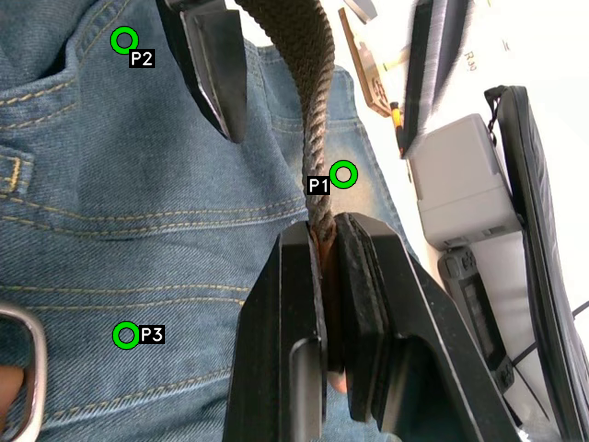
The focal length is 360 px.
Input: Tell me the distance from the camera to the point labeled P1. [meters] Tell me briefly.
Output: Estimated at 0.390 metres.
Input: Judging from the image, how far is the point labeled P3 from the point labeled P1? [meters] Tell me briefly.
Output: Roughly 0.293 metres in a straight line.
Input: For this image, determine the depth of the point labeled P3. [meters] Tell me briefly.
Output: Depth: 0.137 metres.
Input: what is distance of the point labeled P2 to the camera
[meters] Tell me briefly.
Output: About 0.187 metres.
